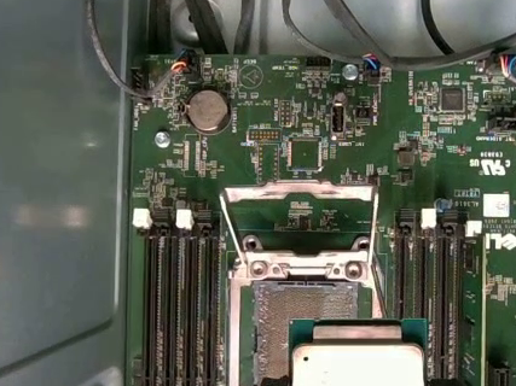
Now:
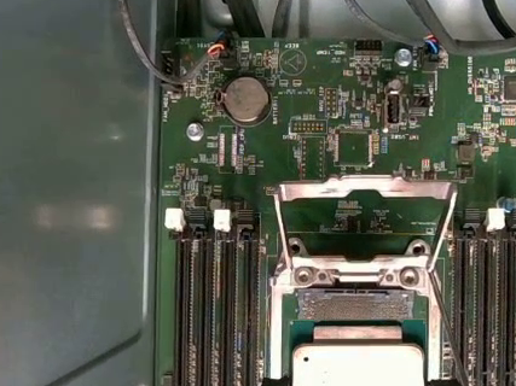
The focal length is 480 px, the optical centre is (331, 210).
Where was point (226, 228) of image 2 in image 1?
[188, 226]
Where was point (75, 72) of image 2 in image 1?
[46, 91]
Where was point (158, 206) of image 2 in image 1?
[129, 207]
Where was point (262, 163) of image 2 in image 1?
[223, 168]
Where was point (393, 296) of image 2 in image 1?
[339, 287]
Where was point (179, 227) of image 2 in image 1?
[146, 225]
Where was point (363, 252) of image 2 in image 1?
[312, 248]
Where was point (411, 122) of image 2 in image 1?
[357, 130]
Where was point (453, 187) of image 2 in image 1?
[380, 189]
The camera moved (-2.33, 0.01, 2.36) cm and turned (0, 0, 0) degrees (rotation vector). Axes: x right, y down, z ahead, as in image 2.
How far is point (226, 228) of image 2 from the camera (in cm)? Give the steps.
Match in image 1: (188, 226)
Lens distortion: small
Without the rotation = (188, 226) rotated by (0, 0, 0) degrees = (188, 226)
Parallax in x = 188 - 226 = -38 px
Pixels from centre = 188 - 331 = -143 px
Depth = (focal length * move right - pixels from centre * move ahead) / parallax = (480 * (-2.33) - (-143) * 2.36) / (-38) = (-1118.4 - (-337.48)) / (-38) = -780.92 / (-38) = 20.6 cm
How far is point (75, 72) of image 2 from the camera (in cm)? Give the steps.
Match in image 1: (46, 91)
Lens distortion: small
Without the rotation = (46, 91) rotated by (0, 0, 0) degrees = (46, 91)
Parallax in x = 46 - 75 = -29 px
Pixels from centre = 46 - 331 = -285 px
Depth = (focal length * move right - pixels from centre * move ahead) / parallax = (480 * (-2.33) - (-285) * 2.36) / (-29) = (-1118.4 - (-672.6)) / (-29) = -445.8 / (-29) = 15.4 cm
